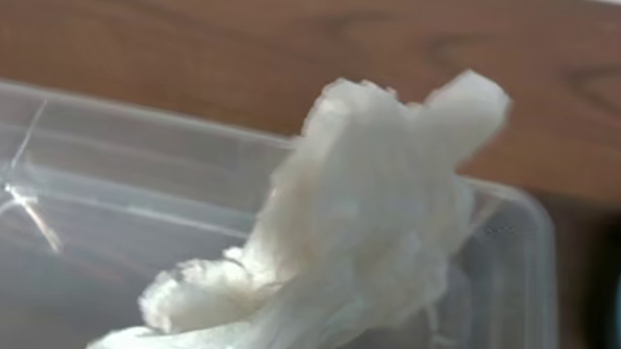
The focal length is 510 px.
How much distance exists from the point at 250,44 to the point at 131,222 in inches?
7.16

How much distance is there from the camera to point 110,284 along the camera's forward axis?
294 millimetres

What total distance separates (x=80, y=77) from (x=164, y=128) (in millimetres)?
190

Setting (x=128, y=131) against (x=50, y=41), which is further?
(x=50, y=41)

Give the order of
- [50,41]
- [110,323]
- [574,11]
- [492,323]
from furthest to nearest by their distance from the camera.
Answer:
[574,11]
[50,41]
[110,323]
[492,323]

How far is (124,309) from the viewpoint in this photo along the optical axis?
28.6cm

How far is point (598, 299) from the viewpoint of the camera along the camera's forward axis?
1.030 ft

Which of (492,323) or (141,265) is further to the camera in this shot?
(141,265)

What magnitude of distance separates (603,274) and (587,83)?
0.544 ft

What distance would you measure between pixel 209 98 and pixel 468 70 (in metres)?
0.204

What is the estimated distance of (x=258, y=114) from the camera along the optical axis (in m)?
0.378

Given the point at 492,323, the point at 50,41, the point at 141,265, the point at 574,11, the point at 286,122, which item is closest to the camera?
the point at 492,323

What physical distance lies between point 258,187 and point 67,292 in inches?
5.27

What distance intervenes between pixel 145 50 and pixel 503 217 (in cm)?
30.4

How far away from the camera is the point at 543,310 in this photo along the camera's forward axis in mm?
199

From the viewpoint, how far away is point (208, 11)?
43.5cm

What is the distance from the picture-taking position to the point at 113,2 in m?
0.434

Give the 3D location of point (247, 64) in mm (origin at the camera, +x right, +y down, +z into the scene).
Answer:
(-51, -87, 405)

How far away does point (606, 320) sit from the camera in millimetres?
305

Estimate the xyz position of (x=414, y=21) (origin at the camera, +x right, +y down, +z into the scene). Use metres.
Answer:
(0.087, -0.129, 0.443)

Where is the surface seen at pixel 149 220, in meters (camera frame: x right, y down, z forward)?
(-0.104, 0.029, 0.317)

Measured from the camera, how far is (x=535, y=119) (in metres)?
0.391

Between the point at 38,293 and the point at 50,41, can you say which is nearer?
the point at 38,293
